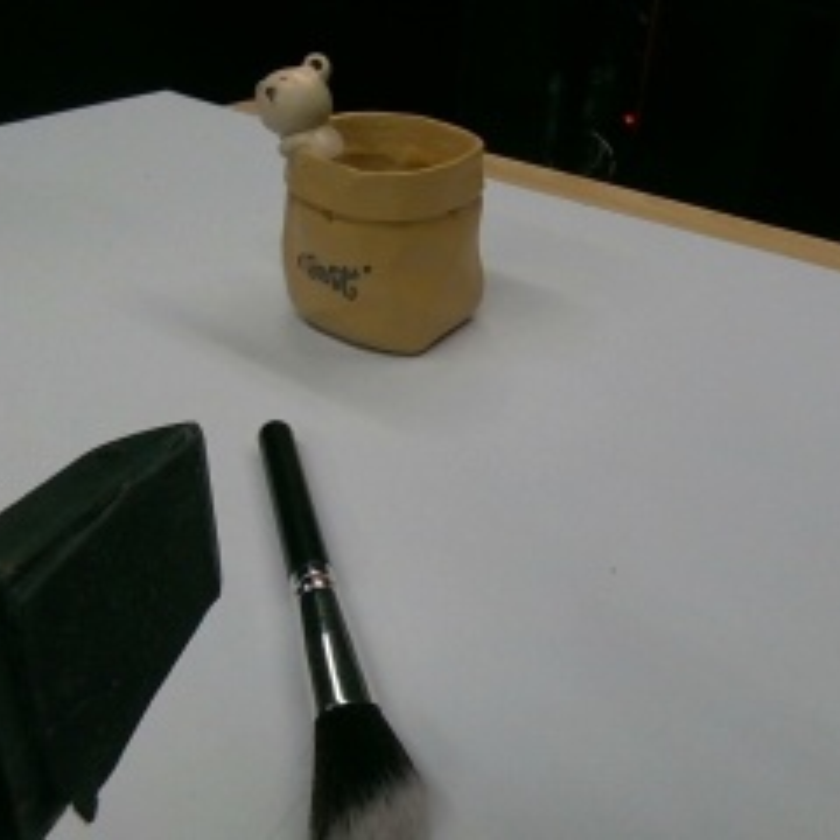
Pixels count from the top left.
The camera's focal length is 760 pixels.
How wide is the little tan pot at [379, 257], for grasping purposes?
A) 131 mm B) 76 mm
B) 76 mm
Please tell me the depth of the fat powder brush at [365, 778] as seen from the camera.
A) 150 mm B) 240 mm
A) 150 mm
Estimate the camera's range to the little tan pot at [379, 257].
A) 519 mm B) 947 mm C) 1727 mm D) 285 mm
D) 285 mm
